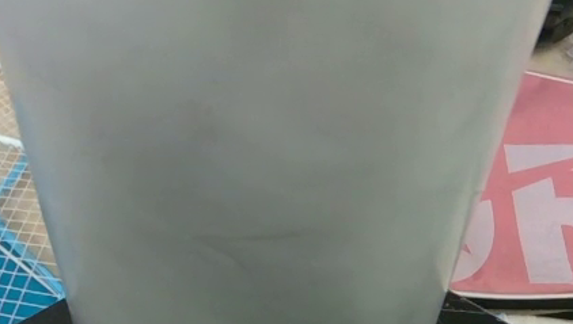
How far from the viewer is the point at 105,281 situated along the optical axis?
2.73 inches

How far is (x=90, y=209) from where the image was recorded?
0.208 ft

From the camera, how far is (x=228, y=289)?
0.213 feet

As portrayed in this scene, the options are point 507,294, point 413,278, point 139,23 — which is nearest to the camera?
point 139,23

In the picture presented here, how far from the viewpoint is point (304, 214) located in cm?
6.0

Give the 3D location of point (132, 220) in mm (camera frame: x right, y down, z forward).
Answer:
(-16, 6, 62)

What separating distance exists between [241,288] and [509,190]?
14.20 inches

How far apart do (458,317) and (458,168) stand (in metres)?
0.04

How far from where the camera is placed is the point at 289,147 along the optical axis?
55 mm

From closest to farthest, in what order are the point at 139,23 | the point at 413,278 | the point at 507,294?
the point at 139,23
the point at 413,278
the point at 507,294

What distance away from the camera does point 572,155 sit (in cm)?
40.6

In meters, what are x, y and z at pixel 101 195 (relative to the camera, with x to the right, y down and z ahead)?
(-0.020, 0.004, 0.061)

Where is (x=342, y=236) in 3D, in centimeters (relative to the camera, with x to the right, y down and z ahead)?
(0.6, 0.8, 6.2)

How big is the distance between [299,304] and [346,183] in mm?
17

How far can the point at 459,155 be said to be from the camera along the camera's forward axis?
0.06 m

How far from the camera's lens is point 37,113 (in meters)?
0.06

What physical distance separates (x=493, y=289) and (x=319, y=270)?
1.059 feet

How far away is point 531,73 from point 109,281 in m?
0.46

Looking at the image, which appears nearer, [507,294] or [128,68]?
[128,68]

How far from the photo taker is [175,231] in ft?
0.20

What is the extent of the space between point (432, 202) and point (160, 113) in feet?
0.10

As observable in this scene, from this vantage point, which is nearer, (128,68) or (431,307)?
(128,68)
